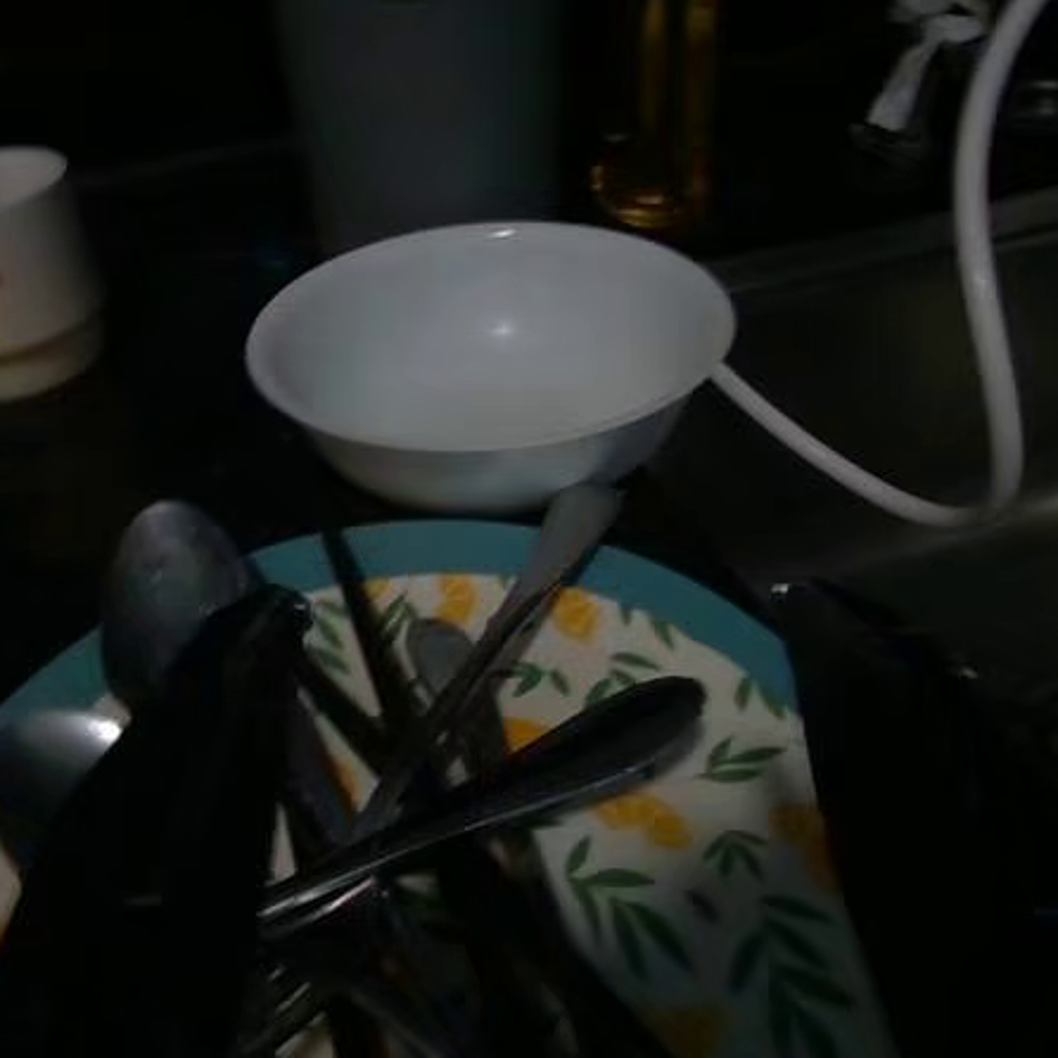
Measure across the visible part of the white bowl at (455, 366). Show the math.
Actual size ≈ 14.8 cm
Endpoints: (247, 366), (717, 366)
Size in the image = 717 − 247 = 470 px
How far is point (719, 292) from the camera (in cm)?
32.2
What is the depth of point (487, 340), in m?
0.378
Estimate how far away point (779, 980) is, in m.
0.181
